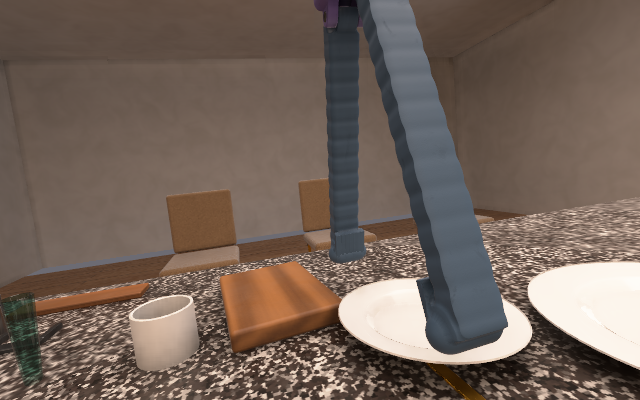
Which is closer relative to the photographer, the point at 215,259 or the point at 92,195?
the point at 215,259

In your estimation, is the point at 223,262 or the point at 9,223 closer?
the point at 223,262

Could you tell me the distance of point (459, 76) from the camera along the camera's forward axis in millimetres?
6196

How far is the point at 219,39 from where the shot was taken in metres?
4.464

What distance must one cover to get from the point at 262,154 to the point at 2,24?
3481mm

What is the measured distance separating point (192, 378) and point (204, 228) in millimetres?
2288

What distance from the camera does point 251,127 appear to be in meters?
5.382

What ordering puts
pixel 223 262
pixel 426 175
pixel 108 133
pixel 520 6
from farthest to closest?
pixel 108 133, pixel 520 6, pixel 223 262, pixel 426 175

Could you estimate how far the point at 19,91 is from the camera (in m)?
4.506

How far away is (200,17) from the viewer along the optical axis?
3.816 metres

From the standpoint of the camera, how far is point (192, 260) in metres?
2.139

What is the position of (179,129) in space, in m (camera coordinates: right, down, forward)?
(-2.328, -1.168, 5.089)

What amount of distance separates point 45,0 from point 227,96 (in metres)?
2.437

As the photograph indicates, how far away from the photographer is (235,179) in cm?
537.2

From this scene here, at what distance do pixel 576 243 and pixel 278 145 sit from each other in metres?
5.227

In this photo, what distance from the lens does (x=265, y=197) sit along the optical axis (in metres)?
5.527

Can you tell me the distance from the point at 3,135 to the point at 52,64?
1239 mm

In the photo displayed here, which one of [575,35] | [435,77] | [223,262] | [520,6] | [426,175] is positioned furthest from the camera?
[435,77]

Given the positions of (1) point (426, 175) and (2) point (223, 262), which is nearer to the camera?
(1) point (426, 175)

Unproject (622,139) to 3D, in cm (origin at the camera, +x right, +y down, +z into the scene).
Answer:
(366.9, -73.4, 372.6)

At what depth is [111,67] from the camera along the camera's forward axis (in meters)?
4.782

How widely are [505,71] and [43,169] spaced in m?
7.515

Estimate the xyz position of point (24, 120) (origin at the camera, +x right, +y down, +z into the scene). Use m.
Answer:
(-4.372, -1.176, 4.545)
